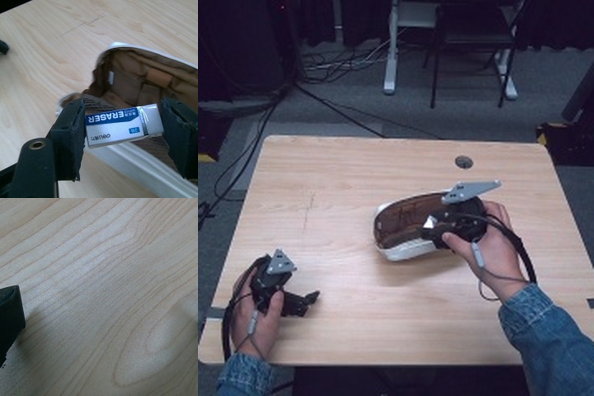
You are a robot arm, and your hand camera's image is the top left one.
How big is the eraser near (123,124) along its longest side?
38 millimeters
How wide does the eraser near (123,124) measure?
16 millimeters
